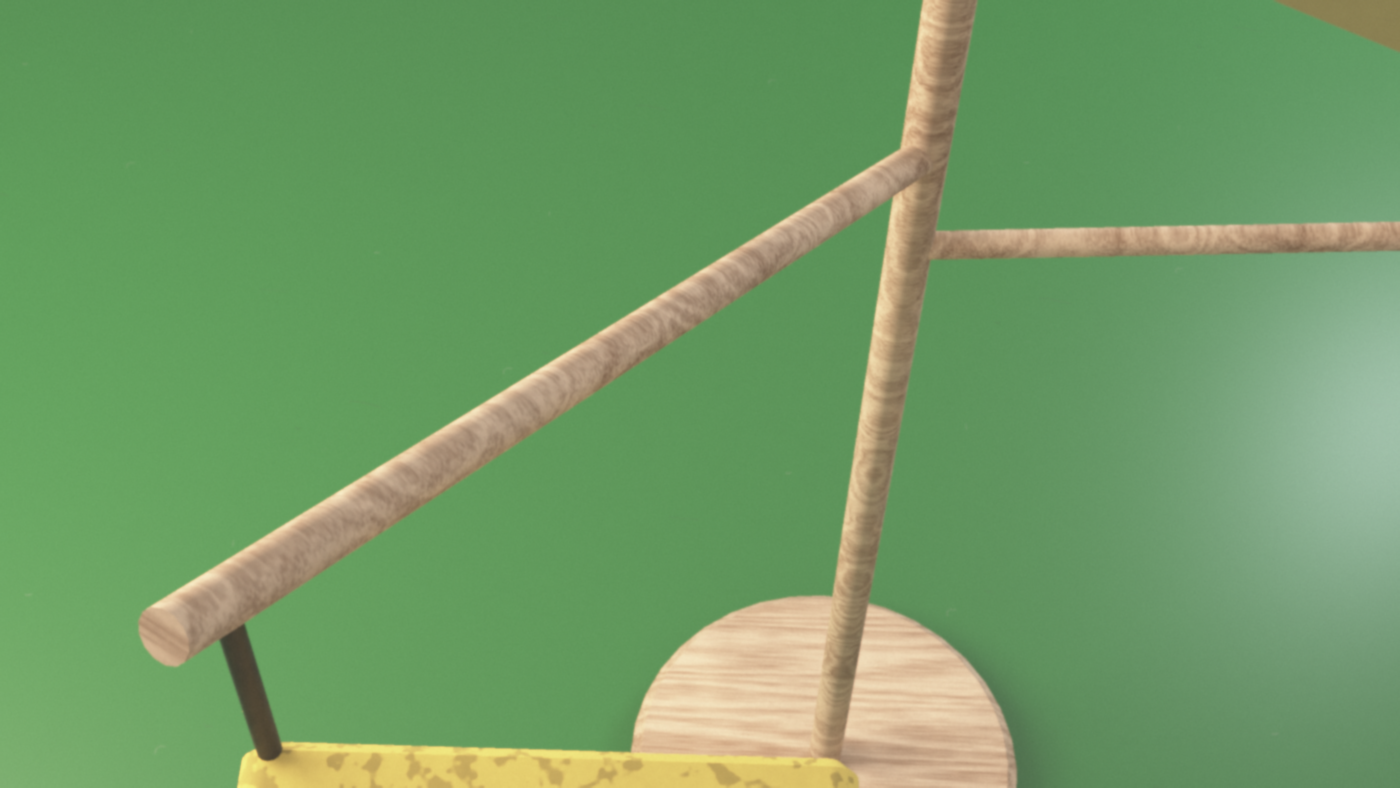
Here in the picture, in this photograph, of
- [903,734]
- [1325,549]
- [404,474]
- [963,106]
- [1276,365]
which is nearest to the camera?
[404,474]

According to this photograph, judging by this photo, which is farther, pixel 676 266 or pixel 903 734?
pixel 676 266

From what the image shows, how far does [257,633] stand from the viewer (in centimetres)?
60.1

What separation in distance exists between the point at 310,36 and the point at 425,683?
294mm

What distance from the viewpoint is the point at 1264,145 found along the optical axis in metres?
0.742

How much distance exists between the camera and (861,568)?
477 mm

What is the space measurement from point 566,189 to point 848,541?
0.935ft

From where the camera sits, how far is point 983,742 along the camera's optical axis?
0.569 m

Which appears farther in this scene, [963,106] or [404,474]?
[963,106]

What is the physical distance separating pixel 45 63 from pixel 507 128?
0.597 feet

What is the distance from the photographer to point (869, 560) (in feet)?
1.558

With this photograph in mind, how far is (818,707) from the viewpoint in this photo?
53.8cm

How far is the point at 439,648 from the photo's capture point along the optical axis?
1.966 feet

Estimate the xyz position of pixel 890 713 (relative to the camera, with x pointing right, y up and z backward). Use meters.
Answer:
(0.056, -0.094, -0.574)

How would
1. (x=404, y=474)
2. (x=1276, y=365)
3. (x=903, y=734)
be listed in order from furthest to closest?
(x=1276, y=365) > (x=903, y=734) > (x=404, y=474)

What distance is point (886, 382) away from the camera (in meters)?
0.418

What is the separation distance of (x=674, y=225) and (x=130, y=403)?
20.0 cm

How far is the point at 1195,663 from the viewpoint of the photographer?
1.979 ft

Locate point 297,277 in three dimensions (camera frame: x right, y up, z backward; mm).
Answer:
(-142, 41, -689)

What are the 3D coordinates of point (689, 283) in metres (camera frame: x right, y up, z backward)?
(-0.002, 0.016, -0.290)

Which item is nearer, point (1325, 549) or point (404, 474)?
point (404, 474)

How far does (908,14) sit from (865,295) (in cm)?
15.0

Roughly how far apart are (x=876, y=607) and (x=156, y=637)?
41.5cm
